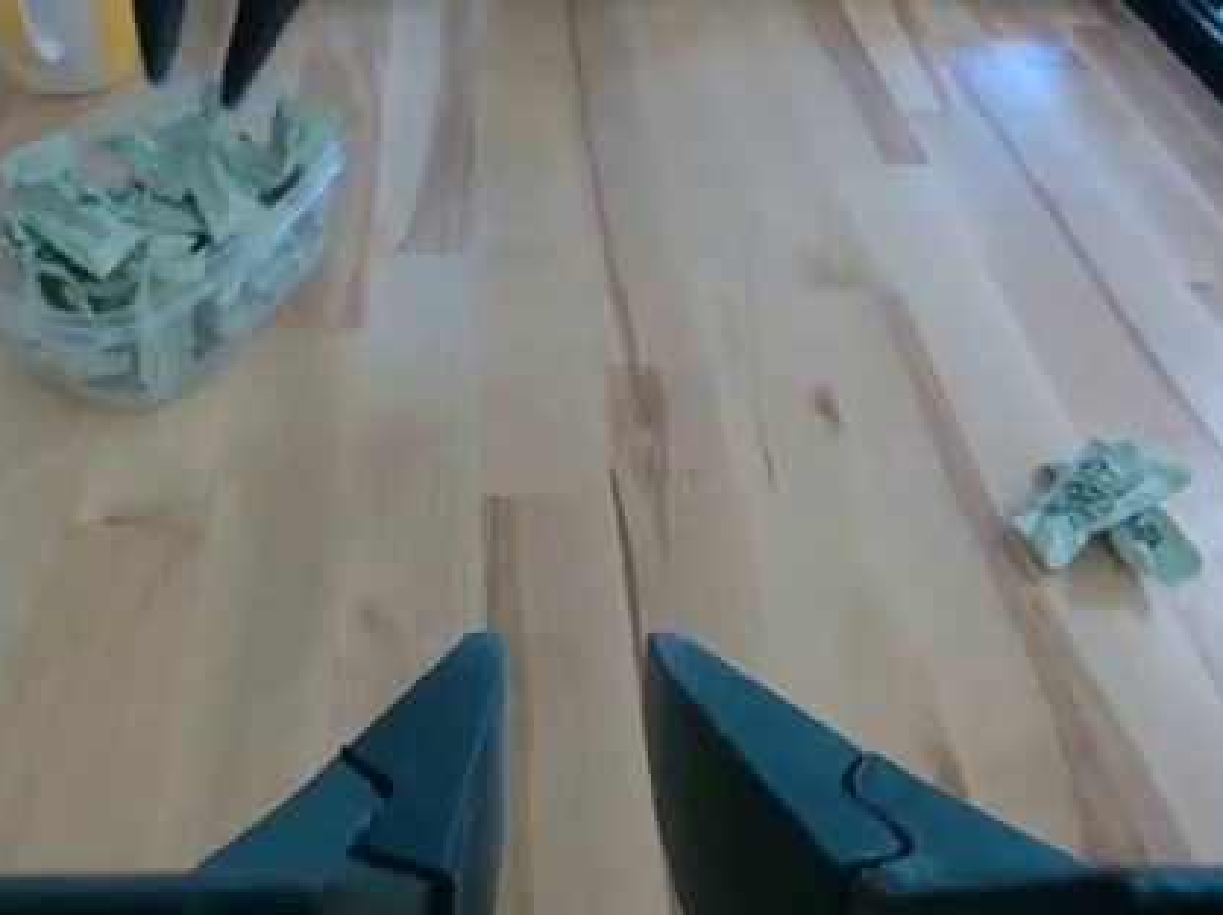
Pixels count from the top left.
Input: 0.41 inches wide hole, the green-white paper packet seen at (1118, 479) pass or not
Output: No
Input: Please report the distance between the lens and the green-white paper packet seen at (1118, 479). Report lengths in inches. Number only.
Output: 12.3
